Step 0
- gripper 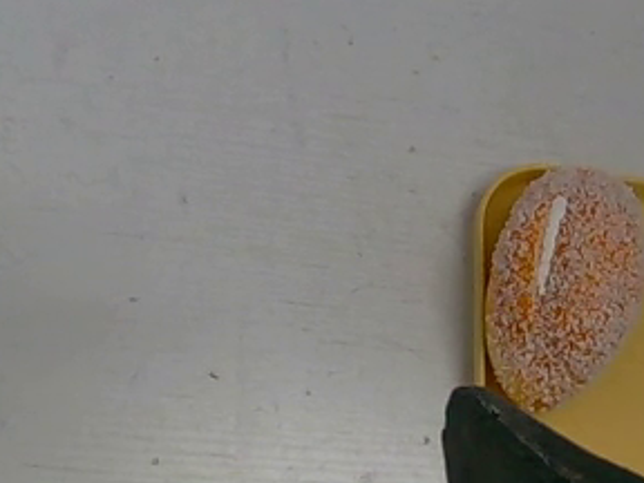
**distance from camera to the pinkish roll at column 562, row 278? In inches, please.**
14.3

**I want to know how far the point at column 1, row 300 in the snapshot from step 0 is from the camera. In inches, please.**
13.9

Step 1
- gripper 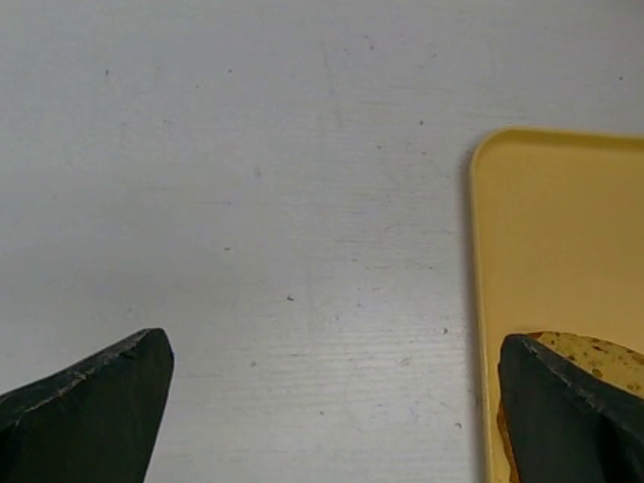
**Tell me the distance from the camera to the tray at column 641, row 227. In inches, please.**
15.3

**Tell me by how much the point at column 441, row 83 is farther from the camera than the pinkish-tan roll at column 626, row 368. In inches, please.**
3.1

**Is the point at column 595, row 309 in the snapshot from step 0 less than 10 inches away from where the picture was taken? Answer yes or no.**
no

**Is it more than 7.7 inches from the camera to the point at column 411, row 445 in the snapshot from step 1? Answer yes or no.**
yes

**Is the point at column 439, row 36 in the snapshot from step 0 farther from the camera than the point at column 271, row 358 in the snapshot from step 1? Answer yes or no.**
yes

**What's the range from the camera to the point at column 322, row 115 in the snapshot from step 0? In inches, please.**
16.7

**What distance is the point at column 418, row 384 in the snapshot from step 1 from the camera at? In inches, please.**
13.5

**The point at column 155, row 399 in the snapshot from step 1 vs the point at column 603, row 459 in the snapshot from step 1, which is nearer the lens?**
point at column 603, row 459 in the snapshot from step 1

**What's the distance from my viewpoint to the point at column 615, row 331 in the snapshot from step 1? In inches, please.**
14.3

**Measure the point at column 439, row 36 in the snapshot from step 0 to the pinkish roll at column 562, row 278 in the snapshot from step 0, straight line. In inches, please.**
6.1

